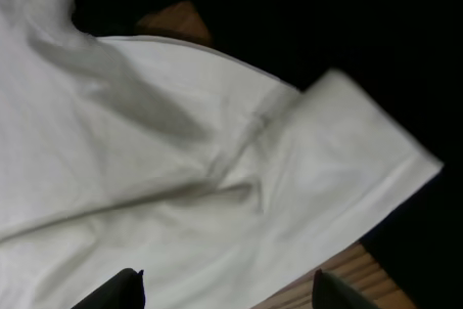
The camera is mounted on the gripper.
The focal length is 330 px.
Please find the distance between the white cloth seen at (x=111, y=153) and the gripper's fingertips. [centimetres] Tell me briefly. Roughly 14.2 cm.
